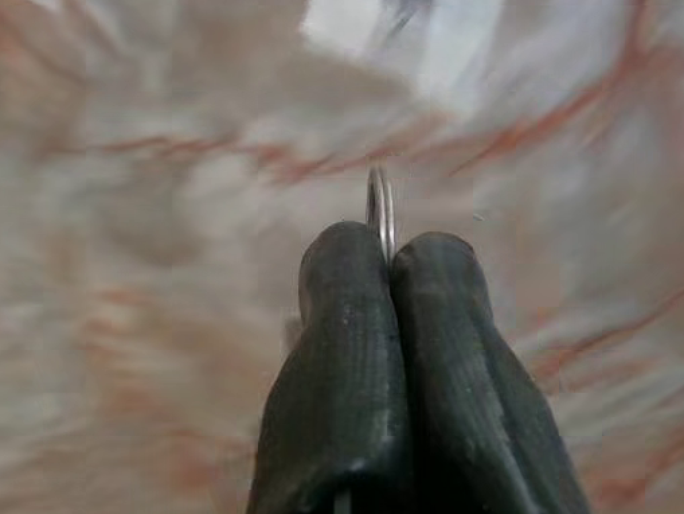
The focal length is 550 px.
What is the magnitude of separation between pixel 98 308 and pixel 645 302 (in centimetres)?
35.1

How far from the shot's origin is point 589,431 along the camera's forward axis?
0.394 metres

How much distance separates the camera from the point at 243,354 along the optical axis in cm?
35.8

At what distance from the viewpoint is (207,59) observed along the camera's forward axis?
11.07 inches

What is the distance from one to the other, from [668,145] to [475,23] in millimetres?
135

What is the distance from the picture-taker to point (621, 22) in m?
0.276

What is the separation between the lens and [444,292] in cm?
7.6

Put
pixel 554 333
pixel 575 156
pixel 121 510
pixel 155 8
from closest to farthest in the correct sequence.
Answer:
pixel 155 8
pixel 575 156
pixel 554 333
pixel 121 510

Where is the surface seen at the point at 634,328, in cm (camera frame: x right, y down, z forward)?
(19.5, 4.8, 35.6)

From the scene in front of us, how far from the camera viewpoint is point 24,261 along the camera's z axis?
0.329 metres

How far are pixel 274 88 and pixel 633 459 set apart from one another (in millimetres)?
372

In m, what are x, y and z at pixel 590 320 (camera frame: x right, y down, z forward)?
(0.163, 0.042, 0.353)

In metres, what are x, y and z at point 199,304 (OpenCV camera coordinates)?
(-0.090, 0.030, 0.342)

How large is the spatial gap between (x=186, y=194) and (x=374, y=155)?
0.110 meters

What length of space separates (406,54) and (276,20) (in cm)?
7.0

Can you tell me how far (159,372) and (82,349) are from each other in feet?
0.167

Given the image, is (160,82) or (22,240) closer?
(160,82)

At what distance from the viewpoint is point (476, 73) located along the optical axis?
0.938 feet

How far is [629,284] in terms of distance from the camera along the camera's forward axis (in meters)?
0.342

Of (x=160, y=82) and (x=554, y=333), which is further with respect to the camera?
(x=554, y=333)

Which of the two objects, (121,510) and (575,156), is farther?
(121,510)

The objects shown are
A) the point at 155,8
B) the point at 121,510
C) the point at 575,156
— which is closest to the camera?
the point at 155,8

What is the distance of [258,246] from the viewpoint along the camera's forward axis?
0.326 meters
